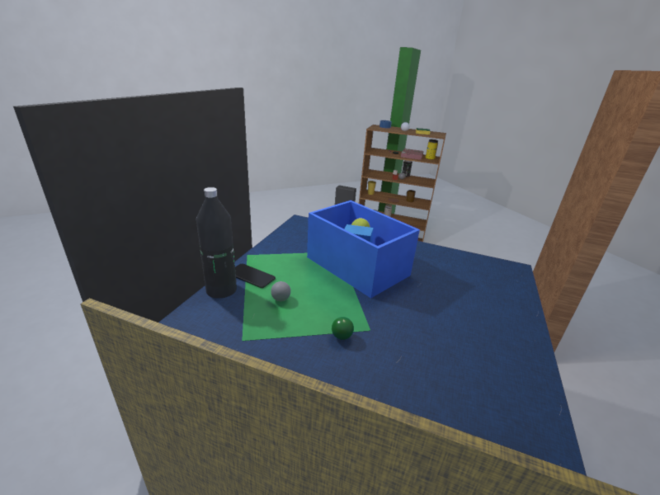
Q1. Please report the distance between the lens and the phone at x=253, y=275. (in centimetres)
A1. 108.5

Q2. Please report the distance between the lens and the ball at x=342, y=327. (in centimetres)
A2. 84.3

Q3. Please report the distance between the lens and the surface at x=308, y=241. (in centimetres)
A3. 118.5

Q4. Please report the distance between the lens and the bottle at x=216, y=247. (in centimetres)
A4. 91.3

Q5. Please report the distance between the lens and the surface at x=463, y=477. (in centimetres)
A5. 50.8

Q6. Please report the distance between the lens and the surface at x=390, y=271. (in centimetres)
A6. 105.1

